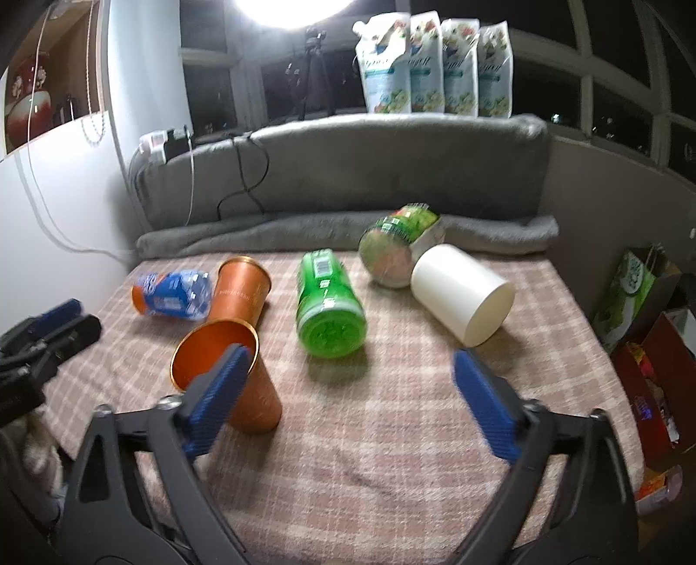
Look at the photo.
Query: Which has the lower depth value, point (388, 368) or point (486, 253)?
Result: point (388, 368)
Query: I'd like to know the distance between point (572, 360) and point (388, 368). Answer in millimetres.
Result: 200
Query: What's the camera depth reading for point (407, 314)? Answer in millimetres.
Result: 296
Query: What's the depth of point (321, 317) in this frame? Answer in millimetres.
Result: 223
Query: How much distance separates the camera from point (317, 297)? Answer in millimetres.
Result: 239
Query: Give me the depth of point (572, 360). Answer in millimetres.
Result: 197
